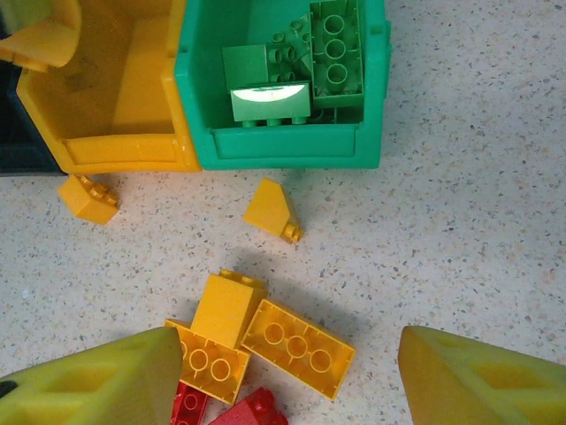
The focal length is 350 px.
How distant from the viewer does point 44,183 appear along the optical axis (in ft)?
1.043

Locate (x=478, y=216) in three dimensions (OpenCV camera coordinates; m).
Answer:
(0.124, 0.000, 0.219)

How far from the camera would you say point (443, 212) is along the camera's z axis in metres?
0.225

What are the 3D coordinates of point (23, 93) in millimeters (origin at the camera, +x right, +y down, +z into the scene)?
(-179, -84, 235)

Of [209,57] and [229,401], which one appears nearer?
[229,401]

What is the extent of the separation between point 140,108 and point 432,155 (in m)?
0.245

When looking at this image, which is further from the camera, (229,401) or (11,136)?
(11,136)

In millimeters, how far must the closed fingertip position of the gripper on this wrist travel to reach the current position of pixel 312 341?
123

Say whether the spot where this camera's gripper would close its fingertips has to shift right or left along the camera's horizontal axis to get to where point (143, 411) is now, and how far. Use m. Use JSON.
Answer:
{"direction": "left", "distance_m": 0.030}

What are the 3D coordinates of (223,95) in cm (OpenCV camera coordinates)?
(-4.4, -8.7, 24.8)

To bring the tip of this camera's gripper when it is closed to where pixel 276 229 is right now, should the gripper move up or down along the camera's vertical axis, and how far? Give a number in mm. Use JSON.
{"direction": "up", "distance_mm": 26}

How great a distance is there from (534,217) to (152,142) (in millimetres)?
254

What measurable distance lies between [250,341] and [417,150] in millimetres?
169

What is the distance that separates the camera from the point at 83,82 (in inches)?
10.91

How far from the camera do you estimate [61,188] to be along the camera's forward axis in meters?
0.271

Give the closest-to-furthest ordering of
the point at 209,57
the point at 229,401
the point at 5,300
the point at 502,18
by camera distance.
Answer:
the point at 229,401 < the point at 209,57 < the point at 502,18 < the point at 5,300

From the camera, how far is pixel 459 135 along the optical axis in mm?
234

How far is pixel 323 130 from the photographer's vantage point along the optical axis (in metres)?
0.211

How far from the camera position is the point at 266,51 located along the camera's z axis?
8.90 inches

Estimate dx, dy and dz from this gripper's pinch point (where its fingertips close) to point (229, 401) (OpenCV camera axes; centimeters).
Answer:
(-3.4, 7.7, 11.4)

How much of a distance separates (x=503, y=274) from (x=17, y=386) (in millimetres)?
232

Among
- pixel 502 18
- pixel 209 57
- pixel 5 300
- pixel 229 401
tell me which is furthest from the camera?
pixel 5 300

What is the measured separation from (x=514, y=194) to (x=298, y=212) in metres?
0.140

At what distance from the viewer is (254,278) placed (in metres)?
0.245

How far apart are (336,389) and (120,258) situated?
7.55 inches

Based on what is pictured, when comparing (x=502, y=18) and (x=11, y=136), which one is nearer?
(x=502, y=18)

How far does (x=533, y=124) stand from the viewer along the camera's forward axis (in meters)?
0.224
